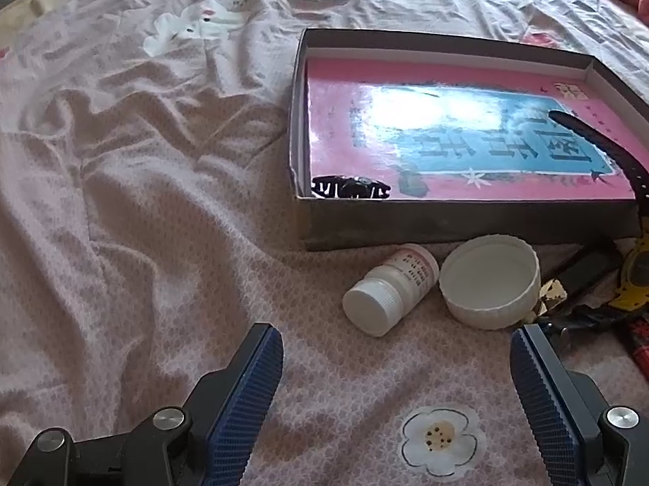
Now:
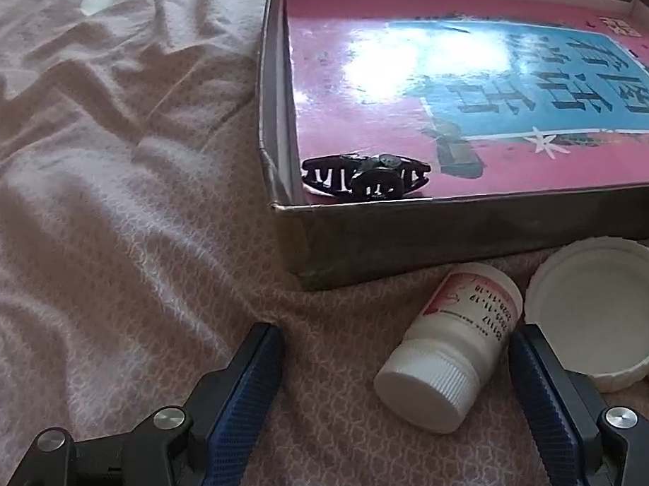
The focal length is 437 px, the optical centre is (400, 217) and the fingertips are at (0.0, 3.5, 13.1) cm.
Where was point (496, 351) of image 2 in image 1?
[416, 292]
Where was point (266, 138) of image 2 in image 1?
[293, 161]
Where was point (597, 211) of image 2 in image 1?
[498, 221]
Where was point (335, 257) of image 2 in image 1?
[327, 233]
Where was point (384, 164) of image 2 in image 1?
[361, 182]
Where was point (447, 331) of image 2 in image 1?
[389, 276]
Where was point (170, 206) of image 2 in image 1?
[225, 199]
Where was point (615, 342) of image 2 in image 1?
[492, 294]
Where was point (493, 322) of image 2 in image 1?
[415, 274]
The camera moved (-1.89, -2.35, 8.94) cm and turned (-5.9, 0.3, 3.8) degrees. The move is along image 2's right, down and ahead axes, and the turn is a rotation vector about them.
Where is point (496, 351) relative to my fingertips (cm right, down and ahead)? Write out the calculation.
In image 1: (416, 292)
Lens distortion: small
Corrected for the turn = (416, 292) rotated by (5.9, -0.3, -3.8) degrees = (417, 245)
Parallax in y = 245 - 351 = -106 px
Pixels from centre = 245 - 217 = 28 px
Depth = (focal length * move down - pixels from centre * move ahead) / parallax = (437 * (-2.35) - 28 * 8.94) / (-106) = (-1026.95 - 250.32) / (-106) = -1277.27 / (-106) = 12.0 cm
Right of the camera: about 2.8 cm
Down from the camera: about 3.9 cm
From the fingertips = (right, down, depth) - fingertips = (2.8, 3.9, 12.0) - (0.0, 3.5, 13.1) = (2.8, 0.4, -1.1) cm
Between the fingers? maybe
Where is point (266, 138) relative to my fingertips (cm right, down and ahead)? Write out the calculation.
In image 1: (293, 161)
Lens distortion: small
Corrected for the turn = (293, 161) rotated by (5.9, -0.3, -3.8) degrees = (284, 122)
Parallax in x = 284 - 266 = 18 px
Pixels from centre = 284 - 400 = -116 px
Depth = (focal length * move right - pixels from centre * move ahead) / parallax = (437 * (-1.89) - (-116) * 8.94) / 18 = (-825.93 - (-1037.04)) / 18 = 211.11 / 18 = 11.7 cm
Right of the camera: about -3.7 cm
Down from the camera: about -2.3 cm
From the fingertips = (right, down, depth) - fingertips = (-3.7, -2.3, 11.7) - (0.0, 3.5, 13.1) = (-3.7, -5.8, -1.4) cm
Between the fingers? no
